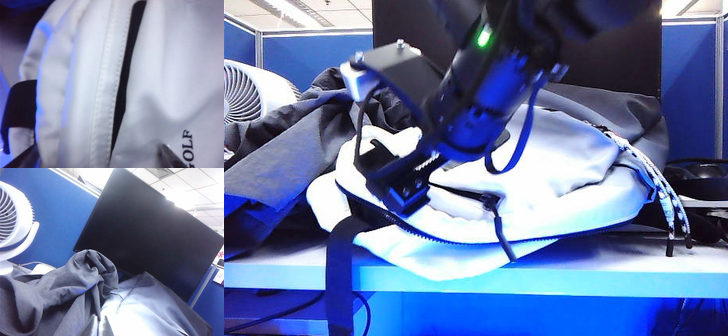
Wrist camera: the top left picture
Say the depth of point (x=11, y=46). Round it. 19 centimetres
Where along the depth axis is point (x=5, y=11), counting from the camera? Round it. 20 centimetres
Depth of point (x=6, y=81) from the viewer? Round it. 17 centimetres
What's the camera's distance to point (x=0, y=42)? Round it. 18 centimetres
Which is at a greater distance from the camera, point (x=9, y=40) or point (x=140, y=98)? point (x=9, y=40)
i need the depth for point (x=15, y=11)
Round it. 21 centimetres
